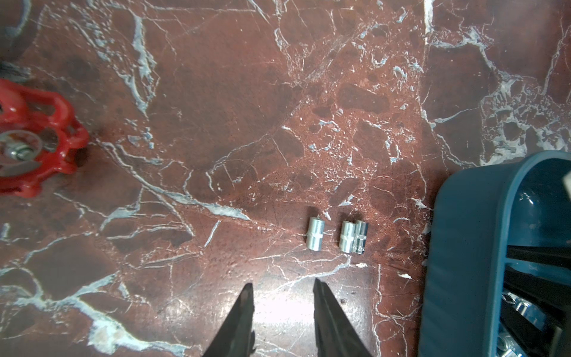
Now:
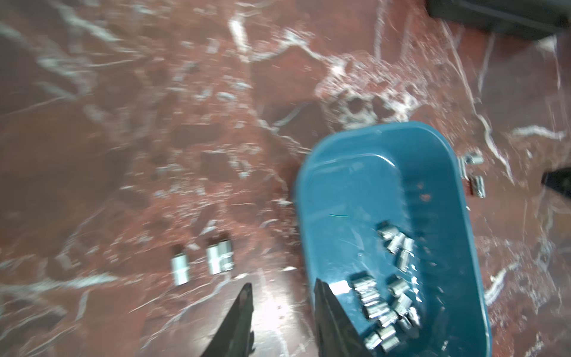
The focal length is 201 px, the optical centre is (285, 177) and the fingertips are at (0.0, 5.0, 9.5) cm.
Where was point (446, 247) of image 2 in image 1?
out of view
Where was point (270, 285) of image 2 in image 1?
[384, 286]
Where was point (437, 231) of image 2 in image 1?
out of view
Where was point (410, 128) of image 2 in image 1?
out of view
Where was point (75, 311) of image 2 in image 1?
[203, 238]
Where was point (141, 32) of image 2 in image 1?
out of view
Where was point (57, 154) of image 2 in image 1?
[235, 67]
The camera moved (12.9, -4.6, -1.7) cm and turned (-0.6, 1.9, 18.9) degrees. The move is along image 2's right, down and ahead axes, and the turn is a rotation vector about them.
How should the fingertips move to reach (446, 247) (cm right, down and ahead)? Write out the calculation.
Same point in image 1: out of view, so can't triangulate
Depth ≈ 21.6 cm
Right of the camera ≈ 17.5 cm
Down from the camera ≈ 7.0 cm
From the fingertips = (right, down, depth) - fingertips = (17.5, 7.0, 21.6) - (0.0, 5.0, 9.5) = (17.5, 2.0, 12.1) cm
Between the fingers? no
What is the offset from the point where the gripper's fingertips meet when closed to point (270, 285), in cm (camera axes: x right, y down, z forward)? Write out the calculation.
Same point in image 1: (384, 286)
Lens distortion: small
Without the rotation = (384, 286) rotated by (0.6, -1.9, -18.9) degrees = (404, 245)
Shift in x = 404 - 270 = 134 px
Pixels from centre = 404 - 285 = 119 px
Depth = (focal length · move right - pixels from centre · move ahead) / shift = (201 · 12.9 - 119 · (-1.7)) / 134 = (2592.9 - (-202.3)) / 134 = 2795.2 / 134 = 20.9 cm
Right of the camera ≈ -1.5 cm
Down from the camera ≈ 10.6 cm
From the fingertips = (right, down, depth) - fingertips = (-1.5, 10.6, 20.9) - (0.0, 5.0, 9.5) = (-1.5, 5.6, 11.4) cm
Between the fingers? no
